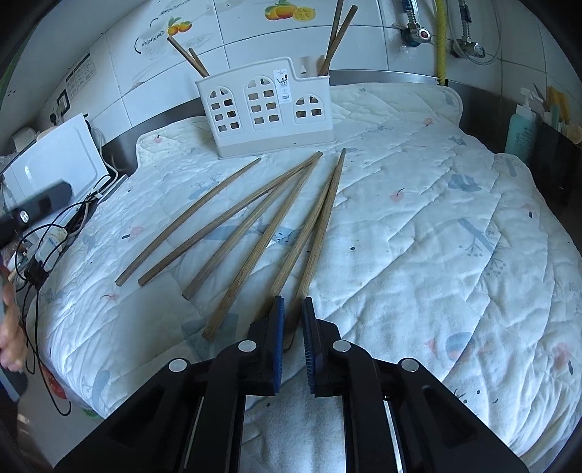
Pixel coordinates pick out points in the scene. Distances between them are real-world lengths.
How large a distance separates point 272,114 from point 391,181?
0.622ft

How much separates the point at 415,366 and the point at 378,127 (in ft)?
1.342

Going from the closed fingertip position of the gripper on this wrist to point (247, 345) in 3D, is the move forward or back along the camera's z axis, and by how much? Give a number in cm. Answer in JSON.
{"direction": "back", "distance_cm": 5.4}

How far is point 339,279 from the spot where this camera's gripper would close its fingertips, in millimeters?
35

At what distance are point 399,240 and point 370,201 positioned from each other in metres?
0.053

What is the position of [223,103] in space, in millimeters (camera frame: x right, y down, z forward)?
(-96, -209, 267)

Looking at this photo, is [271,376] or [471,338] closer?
[271,376]

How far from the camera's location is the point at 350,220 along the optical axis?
6.86 inches

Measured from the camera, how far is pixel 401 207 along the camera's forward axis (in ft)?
0.577

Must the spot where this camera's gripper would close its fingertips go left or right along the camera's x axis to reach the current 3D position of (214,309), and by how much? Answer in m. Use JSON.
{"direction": "left", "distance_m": 0.051}

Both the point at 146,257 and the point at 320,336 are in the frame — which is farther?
the point at 146,257

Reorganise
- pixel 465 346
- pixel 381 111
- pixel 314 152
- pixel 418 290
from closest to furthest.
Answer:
pixel 465 346
pixel 418 290
pixel 314 152
pixel 381 111

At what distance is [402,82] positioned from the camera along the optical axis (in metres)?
0.311

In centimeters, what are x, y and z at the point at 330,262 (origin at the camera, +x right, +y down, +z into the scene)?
(2.7, 1.0, 14.7)

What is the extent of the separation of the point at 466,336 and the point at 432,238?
7.9 centimetres

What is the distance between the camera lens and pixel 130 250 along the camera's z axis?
20.4 cm

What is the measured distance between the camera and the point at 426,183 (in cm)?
19.5

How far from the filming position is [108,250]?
0.213 meters

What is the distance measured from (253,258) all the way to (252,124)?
22.9 centimetres

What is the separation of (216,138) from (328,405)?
0.364m

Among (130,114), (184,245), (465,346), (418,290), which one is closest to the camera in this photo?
(465,346)

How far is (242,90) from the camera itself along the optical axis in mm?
251

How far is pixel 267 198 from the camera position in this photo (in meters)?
0.213

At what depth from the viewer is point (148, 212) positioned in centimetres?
25.6

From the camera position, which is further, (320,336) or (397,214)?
(397,214)

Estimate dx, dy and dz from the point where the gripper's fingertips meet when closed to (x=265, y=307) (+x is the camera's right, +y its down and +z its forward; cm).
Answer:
(-1.6, 0.0, 0.3)

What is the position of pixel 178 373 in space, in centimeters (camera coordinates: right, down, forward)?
(-3.7, 4.1, 5.9)
